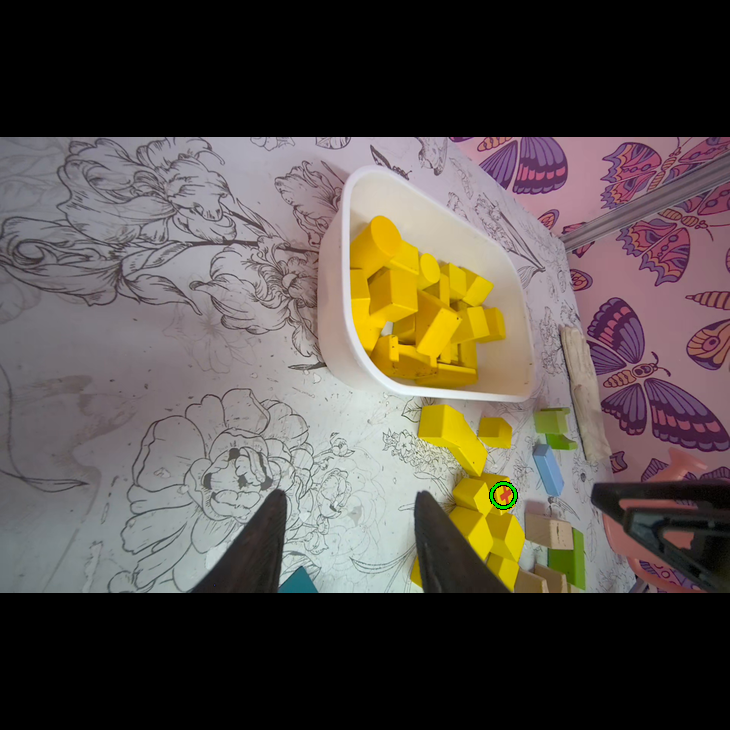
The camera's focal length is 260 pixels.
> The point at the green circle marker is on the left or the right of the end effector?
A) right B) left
A)
